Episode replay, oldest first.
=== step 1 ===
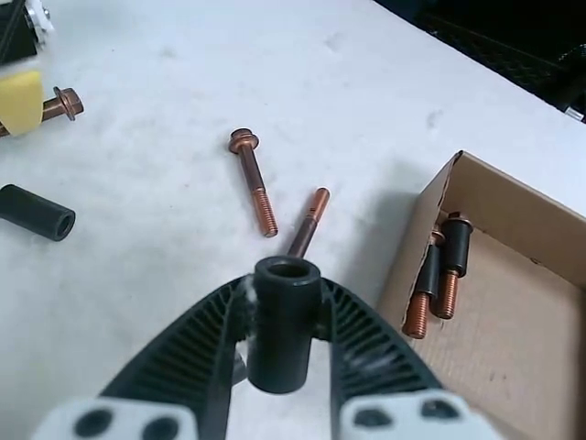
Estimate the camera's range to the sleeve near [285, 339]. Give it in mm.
120 millimetres.
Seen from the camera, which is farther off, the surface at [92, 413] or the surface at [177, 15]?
The surface at [177, 15].
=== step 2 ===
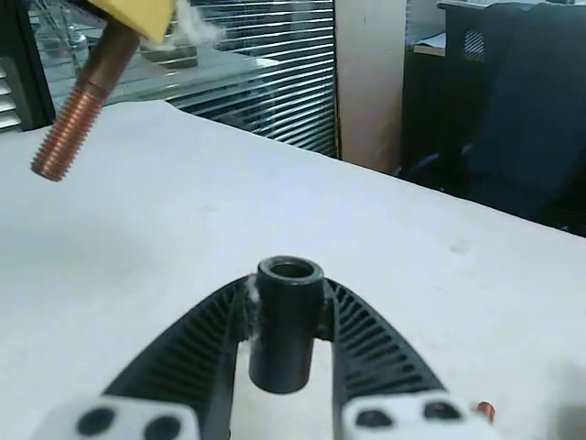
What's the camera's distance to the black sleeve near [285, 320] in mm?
118 millimetres.
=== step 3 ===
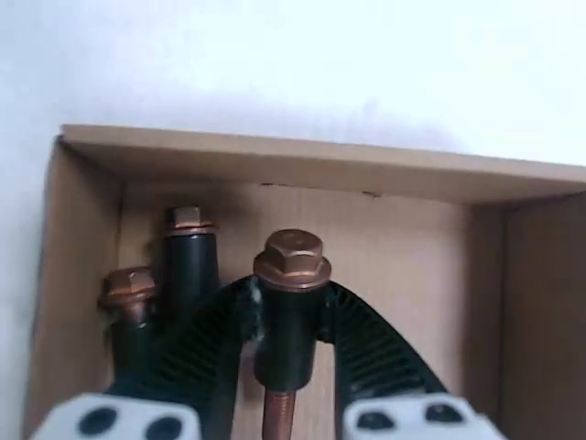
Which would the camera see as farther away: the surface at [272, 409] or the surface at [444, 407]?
The surface at [272, 409].
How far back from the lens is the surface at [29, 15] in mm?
150 millimetres.
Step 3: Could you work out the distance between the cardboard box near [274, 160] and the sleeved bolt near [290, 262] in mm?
28 millimetres.
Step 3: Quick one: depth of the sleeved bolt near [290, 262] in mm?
110 millimetres.
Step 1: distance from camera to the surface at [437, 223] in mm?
289 millimetres.
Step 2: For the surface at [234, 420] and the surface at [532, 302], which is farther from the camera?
The surface at [532, 302].
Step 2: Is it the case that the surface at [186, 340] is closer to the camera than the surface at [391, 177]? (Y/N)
Y.
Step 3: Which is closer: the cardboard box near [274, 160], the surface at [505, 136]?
The cardboard box near [274, 160].
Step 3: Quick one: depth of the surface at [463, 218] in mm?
165 millimetres.
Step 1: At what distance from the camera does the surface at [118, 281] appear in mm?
216 millimetres.
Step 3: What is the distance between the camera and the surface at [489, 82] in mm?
171 millimetres.
